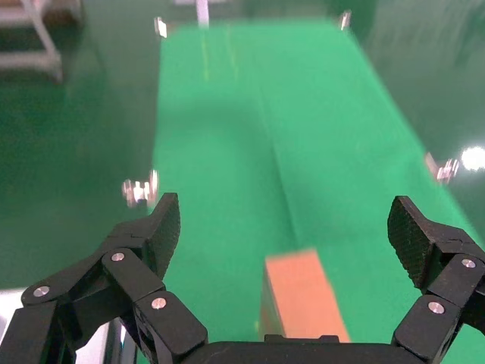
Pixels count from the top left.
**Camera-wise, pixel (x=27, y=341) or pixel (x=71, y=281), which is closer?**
Pixel (x=27, y=341).

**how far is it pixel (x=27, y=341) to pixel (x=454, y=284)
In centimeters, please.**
10.6 cm.

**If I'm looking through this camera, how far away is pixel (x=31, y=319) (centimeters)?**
8.0 cm.

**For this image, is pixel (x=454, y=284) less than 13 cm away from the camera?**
Yes.

